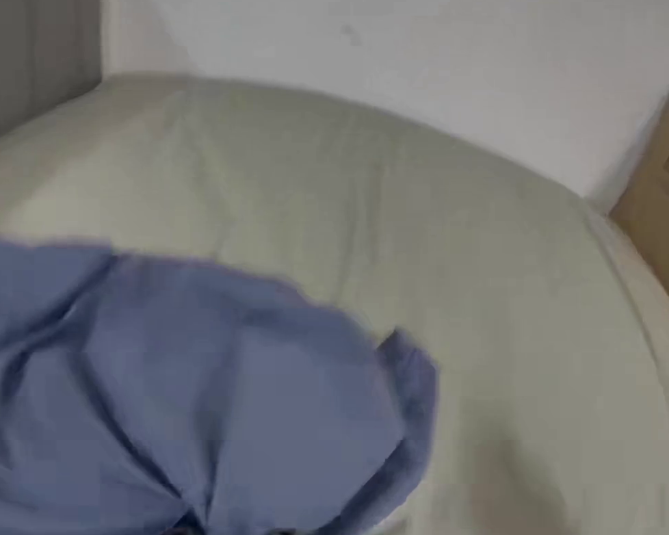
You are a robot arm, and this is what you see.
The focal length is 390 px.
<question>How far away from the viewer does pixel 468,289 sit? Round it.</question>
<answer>Around 0.41 m</answer>
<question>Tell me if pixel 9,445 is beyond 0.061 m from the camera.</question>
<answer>Yes</answer>
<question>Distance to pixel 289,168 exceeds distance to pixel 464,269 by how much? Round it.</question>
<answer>Around 0.08 m</answer>
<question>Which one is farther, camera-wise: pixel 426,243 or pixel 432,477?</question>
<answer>Pixel 426,243</answer>
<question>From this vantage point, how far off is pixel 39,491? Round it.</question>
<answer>Around 0.13 m</answer>
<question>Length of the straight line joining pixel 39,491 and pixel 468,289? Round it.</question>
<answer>Around 0.41 m</answer>
